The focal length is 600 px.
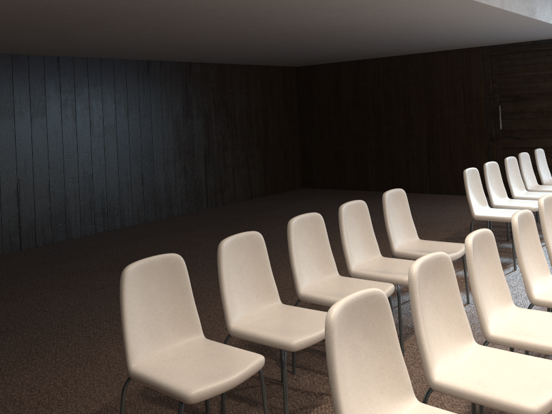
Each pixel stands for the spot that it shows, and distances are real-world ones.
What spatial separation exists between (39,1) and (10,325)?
8.29ft

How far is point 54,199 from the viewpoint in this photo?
810 centimetres

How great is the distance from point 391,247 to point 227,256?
5.66 feet

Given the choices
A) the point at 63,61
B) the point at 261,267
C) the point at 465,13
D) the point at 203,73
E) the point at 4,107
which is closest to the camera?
the point at 261,267

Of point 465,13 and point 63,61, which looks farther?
point 63,61

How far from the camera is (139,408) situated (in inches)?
137

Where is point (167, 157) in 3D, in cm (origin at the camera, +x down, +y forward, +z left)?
(-79, 949, 171)

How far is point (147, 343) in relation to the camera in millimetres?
2906

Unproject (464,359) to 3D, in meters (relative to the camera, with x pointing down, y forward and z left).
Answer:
(0.64, 2.68, -0.81)

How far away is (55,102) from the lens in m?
7.95

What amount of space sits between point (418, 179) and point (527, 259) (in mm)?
7095

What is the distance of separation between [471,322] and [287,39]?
4.20 m

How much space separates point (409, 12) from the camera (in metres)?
5.55

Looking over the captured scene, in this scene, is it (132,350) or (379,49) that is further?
(379,49)

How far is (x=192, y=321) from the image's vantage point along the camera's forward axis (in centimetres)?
308

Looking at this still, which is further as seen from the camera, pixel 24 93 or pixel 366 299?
pixel 24 93

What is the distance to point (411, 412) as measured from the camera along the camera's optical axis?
2.27 meters

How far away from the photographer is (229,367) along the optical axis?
9.10 feet

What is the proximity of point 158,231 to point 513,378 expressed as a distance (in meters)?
6.52

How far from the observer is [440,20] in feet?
20.2

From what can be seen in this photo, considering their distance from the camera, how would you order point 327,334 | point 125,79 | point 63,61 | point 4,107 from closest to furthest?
point 327,334
point 4,107
point 63,61
point 125,79

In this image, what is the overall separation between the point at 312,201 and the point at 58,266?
469 cm

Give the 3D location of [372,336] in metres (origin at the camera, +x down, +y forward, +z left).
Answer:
(0.46, 2.27, -0.35)
